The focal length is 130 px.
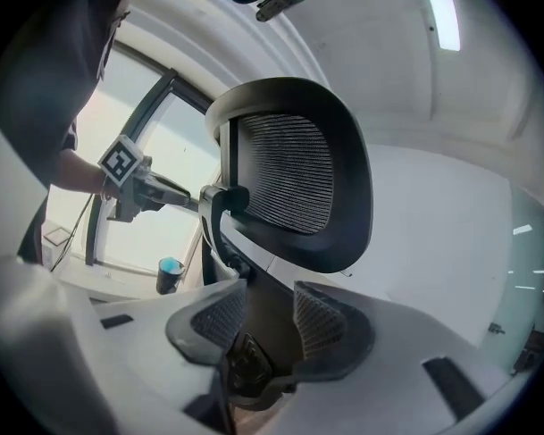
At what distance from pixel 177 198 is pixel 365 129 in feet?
8.185

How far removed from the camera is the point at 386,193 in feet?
3.870

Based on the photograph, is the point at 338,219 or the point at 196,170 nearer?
the point at 338,219

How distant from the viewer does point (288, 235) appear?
0.477ft

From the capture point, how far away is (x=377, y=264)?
1.021 metres

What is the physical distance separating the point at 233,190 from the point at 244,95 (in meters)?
0.113

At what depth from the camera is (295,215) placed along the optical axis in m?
0.145

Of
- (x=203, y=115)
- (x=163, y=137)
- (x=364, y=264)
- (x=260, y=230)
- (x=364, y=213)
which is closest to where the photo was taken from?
(x=364, y=213)

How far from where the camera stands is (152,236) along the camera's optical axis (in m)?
0.972

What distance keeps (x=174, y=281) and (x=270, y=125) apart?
51.21 inches

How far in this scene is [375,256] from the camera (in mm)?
1058

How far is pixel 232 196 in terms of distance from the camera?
172mm

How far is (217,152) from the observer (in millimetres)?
1159

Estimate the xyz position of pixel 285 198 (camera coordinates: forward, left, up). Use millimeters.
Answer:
(151, -15, 21)

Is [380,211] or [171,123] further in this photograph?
[380,211]

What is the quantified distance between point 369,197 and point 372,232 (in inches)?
54.89

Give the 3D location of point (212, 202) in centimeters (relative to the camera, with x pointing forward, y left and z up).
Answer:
(15.6, 7.3, 1.9)

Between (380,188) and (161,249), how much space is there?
2335 mm

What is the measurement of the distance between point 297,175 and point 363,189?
0.214 ft

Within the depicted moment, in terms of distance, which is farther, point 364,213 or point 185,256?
point 185,256

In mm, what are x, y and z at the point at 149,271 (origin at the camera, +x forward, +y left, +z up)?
(1004, 1211, -540)

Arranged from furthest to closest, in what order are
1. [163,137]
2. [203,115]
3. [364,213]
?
[203,115] > [163,137] > [364,213]

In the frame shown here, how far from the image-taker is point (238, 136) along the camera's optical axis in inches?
6.13
